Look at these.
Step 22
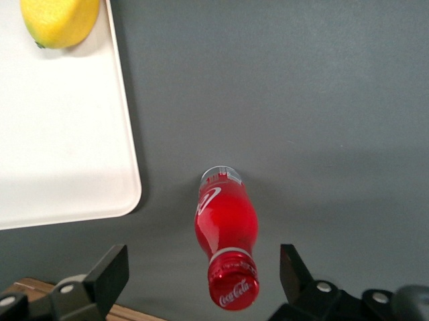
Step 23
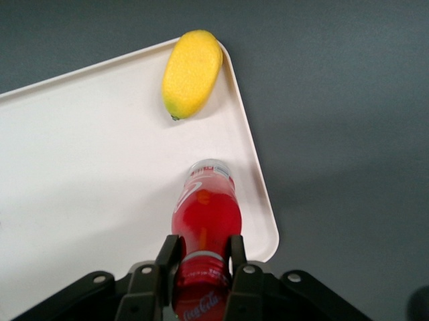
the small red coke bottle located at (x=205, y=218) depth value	6 inches
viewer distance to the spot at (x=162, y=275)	5 inches
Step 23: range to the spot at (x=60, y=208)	11 inches
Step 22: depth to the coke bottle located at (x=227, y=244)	6 inches
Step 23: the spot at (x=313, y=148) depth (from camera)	11 inches
